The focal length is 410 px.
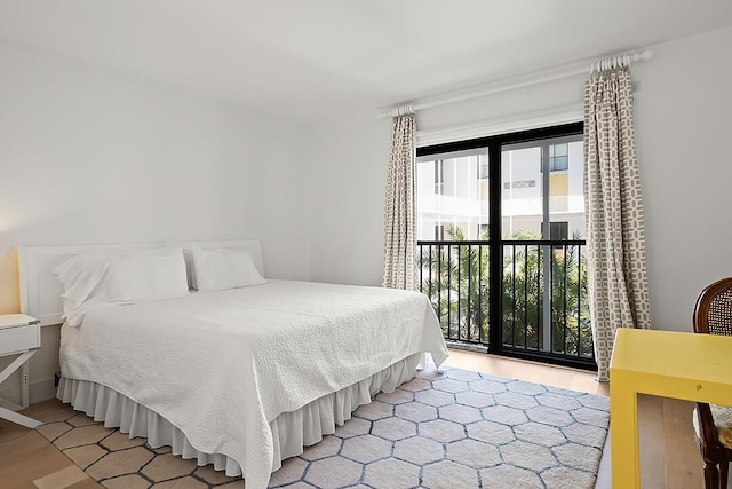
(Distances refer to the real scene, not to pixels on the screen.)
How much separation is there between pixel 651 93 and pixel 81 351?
13.7 feet

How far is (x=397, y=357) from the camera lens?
2750 mm

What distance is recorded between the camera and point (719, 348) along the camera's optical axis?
1246mm

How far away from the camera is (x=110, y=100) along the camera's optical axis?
10.4 feet

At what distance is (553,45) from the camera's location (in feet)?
9.41

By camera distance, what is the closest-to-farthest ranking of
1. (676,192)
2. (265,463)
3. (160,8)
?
(265,463) → (160,8) → (676,192)

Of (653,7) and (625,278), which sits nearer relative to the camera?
(653,7)

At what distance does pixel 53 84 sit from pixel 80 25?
611 mm

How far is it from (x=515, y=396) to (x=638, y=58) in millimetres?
2501

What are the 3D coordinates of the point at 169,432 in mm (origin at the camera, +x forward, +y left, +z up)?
(2080, 996, -952)

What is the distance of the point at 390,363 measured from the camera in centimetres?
268

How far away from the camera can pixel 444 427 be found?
230 cm

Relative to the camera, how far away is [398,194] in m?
4.05

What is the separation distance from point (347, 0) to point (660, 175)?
95.9 inches

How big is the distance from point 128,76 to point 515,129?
126 inches

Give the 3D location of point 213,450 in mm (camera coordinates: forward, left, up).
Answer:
(1778, 663, -894)

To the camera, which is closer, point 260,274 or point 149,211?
point 149,211

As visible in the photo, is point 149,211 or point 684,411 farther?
point 149,211

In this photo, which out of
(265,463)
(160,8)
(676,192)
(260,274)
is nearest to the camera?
(265,463)

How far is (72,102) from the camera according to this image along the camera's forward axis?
2959 mm

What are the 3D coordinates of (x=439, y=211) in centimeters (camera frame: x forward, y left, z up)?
(450, -81, 36)

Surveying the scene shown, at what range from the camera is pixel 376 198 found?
4324 millimetres

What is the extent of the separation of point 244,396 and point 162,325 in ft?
2.41
